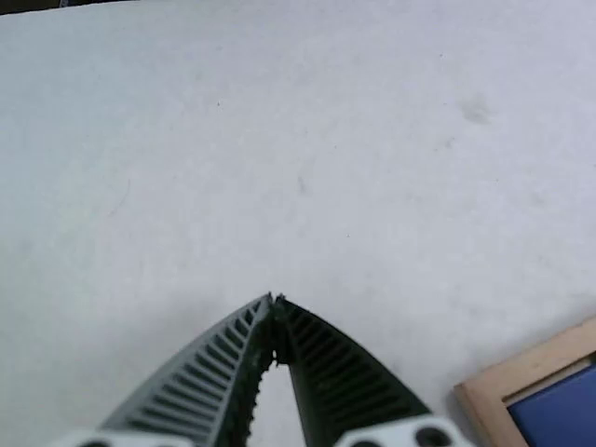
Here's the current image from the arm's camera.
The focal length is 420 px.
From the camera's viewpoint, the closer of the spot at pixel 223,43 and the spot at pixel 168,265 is the spot at pixel 168,265.
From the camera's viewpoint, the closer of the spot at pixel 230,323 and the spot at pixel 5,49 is the spot at pixel 230,323.
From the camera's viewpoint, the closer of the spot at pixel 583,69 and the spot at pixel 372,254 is the spot at pixel 372,254.
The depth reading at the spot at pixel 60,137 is 0.20 m.
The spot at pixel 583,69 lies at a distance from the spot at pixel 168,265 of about 0.24 m.
